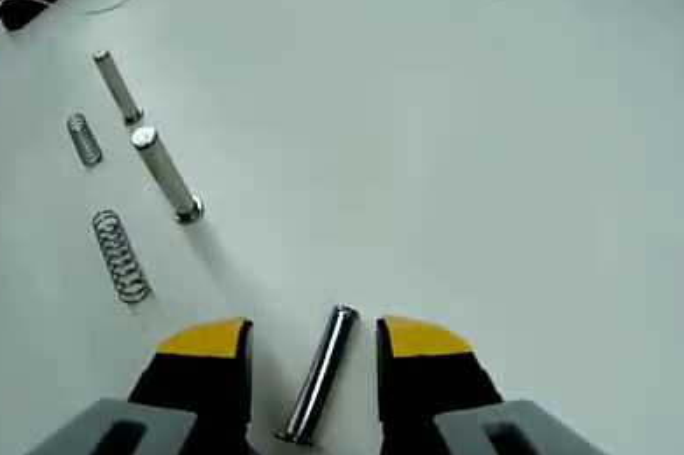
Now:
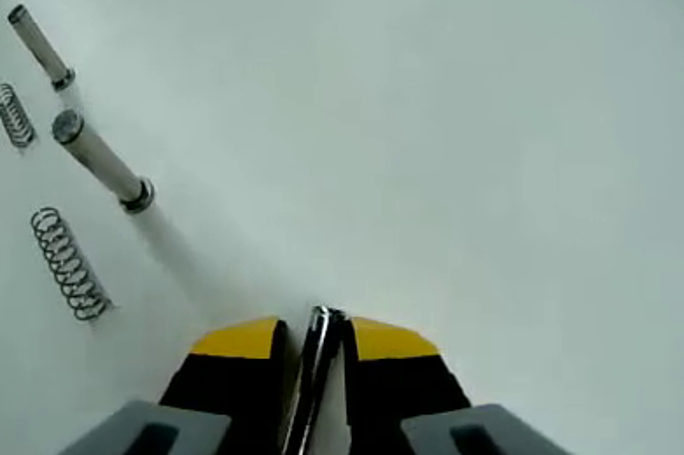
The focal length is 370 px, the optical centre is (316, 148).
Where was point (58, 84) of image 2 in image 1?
[128, 120]
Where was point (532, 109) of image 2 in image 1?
[537, 156]
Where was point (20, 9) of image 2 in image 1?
[104, 51]
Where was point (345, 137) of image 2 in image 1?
[369, 176]
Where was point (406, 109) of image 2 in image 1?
[423, 156]
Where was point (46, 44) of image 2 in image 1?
[123, 85]
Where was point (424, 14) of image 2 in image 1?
[444, 80]
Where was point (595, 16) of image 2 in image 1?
[605, 75]
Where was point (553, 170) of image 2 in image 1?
[554, 207]
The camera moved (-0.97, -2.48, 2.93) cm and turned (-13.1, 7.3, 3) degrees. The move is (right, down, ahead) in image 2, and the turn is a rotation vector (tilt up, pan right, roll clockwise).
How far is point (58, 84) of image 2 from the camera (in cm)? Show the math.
Match in image 1: (128, 120)
Lens distortion: too large to triangulate
Depth ~ 17.9 cm
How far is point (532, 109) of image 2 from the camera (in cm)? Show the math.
Match in image 1: (537, 156)
Lens distortion: too large to triangulate
Depth ~ 16.6 cm
